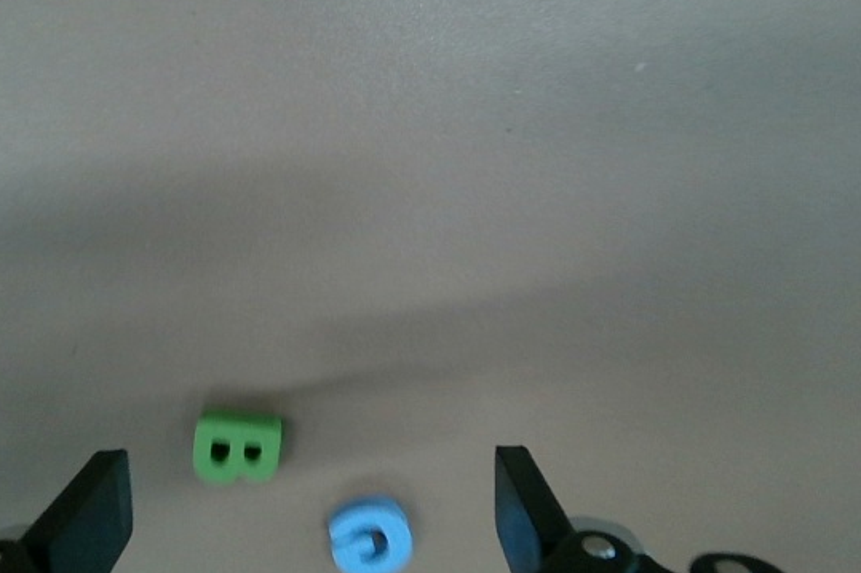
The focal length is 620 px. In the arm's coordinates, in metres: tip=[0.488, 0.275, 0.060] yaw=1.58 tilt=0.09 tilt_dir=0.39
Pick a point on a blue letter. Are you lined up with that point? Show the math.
Blue letter: pixel (369, 538)
Going straight down, the gripper lands at: (316, 359)
Gap right in the picture ≈ 0.019 m
Gap up in the picture ≈ -0.071 m
Picture right, in the arm's axes = (cos(yaw), sin(yaw)) = (cos(1.58), sin(1.58)) = (-0.009, 1.000)
Picture up, in the arm's axes = (-sin(yaw), cos(yaw)) = (-1.000, -0.009)
Move = gap right × picture right + gap up × picture up = 0.019 × (-0.009, 1.000) + (-0.071) × (-1.000, -0.009) = (0.071, 0.020) m
Target = tip + move = (0.488, 0.275) + (0.071, 0.020) = (0.559, 0.295) m
Distance to move = √(0.071² + 0.020²) = 0.074 m
Lined up (within 0.02 m)? 0.074 ≥ 0.02, so no
